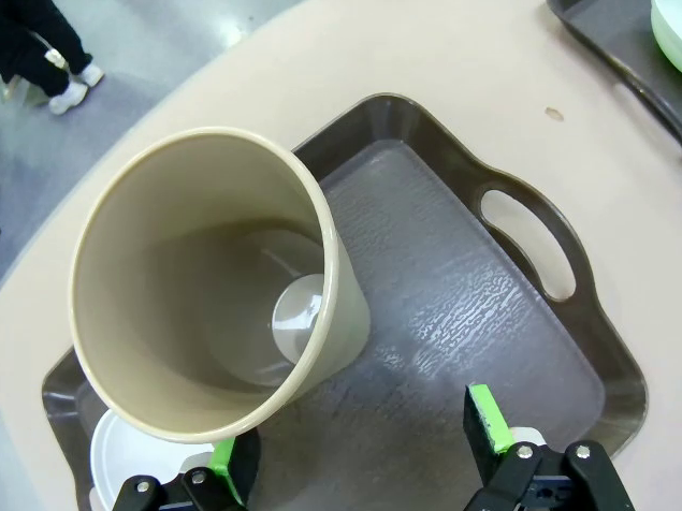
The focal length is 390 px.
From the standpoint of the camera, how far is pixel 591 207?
253mm

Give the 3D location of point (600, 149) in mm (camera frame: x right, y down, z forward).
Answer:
(213, -88, 262)

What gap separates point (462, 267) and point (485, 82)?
0.155m

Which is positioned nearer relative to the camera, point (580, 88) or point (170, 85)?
point (580, 88)

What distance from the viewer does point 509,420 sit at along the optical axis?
0.224m

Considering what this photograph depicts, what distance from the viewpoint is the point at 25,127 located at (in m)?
1.357

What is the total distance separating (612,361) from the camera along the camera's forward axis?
21.1 centimetres

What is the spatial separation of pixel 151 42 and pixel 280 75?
1559 millimetres

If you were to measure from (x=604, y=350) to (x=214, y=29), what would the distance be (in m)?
1.680

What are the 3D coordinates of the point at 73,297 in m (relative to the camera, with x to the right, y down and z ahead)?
(-0.077, 0.012, 0.094)

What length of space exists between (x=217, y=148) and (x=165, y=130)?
8.38 inches

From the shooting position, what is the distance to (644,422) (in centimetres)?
21.6

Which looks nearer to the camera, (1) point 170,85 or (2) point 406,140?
(2) point 406,140

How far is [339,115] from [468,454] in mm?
240

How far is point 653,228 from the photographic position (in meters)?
0.247

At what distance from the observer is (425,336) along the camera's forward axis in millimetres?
239

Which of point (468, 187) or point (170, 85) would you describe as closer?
point (468, 187)

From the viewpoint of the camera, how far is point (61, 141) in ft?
4.314

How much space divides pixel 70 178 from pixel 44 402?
1397 mm

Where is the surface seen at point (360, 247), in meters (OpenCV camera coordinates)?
(0.013, -0.005, 0.252)

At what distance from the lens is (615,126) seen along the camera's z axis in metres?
0.265
